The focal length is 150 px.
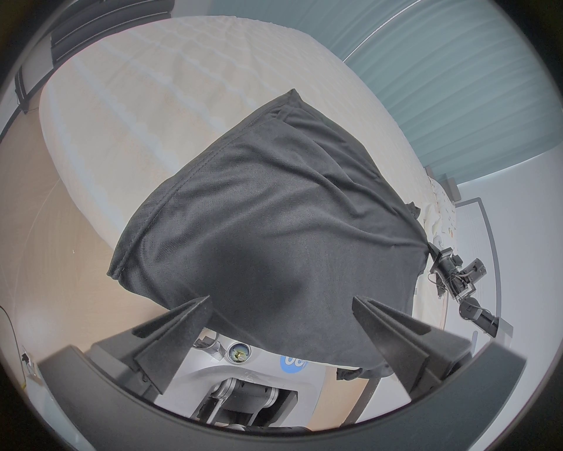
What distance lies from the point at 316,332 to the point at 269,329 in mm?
65

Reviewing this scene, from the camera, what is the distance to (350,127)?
33.7cm

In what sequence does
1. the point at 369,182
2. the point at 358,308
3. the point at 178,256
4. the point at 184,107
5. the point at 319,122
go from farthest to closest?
the point at 369,182 > the point at 319,122 > the point at 184,107 > the point at 178,256 > the point at 358,308

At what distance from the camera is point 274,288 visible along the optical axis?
0.15m

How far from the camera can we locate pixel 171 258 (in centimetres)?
11.3

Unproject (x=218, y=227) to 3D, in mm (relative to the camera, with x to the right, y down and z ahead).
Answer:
(-58, 1, 135)

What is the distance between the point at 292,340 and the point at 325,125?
0.34 m

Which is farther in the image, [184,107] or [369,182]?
[369,182]

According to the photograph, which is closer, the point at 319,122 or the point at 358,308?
the point at 358,308

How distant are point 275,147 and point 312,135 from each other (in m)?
0.09

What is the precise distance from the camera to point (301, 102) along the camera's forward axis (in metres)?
0.24

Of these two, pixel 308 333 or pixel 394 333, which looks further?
pixel 308 333

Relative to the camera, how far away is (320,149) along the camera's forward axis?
0.747ft

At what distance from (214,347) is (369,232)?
0.913 ft

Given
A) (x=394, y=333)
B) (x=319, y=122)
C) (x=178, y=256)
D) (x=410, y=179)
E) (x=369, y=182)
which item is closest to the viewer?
(x=394, y=333)

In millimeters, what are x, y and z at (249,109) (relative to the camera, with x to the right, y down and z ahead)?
(-46, -171, 188)

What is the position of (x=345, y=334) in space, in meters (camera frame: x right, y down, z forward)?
(0.096, 0.160, 0.185)

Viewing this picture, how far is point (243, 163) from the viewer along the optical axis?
16.1 centimetres

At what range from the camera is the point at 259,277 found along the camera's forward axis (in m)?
0.14

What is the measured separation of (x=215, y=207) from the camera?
0.453 feet

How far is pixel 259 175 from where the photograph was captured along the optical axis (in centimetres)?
16.7

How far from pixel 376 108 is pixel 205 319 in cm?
106.3

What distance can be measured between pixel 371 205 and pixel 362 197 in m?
0.03
